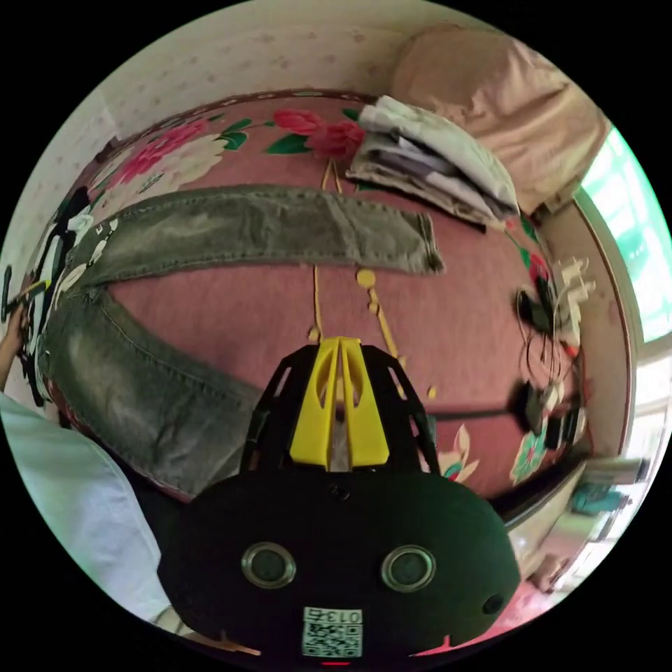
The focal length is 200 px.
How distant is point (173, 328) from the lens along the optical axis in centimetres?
26.2

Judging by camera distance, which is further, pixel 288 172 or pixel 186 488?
pixel 288 172

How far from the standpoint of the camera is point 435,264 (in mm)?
329

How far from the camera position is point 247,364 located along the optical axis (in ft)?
0.887

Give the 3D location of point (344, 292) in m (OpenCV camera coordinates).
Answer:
(0.012, -0.078, 0.311)

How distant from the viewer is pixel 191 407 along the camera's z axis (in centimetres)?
23.6

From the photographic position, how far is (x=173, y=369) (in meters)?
0.243

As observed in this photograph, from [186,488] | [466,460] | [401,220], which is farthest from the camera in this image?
[401,220]

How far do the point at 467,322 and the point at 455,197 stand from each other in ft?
0.921

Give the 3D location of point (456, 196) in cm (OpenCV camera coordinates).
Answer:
(25.6, -31.2, 30.9)

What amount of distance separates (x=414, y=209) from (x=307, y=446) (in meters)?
0.505

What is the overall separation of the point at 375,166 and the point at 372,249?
21.3cm

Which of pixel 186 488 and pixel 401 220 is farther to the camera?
pixel 401 220

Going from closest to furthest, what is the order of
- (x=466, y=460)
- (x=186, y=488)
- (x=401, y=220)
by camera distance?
(x=186, y=488), (x=466, y=460), (x=401, y=220)

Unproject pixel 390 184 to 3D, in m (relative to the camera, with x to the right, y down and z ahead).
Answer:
(0.121, -0.354, 0.353)

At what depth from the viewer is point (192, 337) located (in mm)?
265

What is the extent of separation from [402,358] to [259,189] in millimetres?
453

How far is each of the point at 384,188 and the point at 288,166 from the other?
0.250 m

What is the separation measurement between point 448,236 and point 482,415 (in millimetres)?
387

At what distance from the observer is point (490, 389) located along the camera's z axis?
12.21 inches

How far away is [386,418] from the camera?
71mm

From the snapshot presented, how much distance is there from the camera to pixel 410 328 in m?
0.312
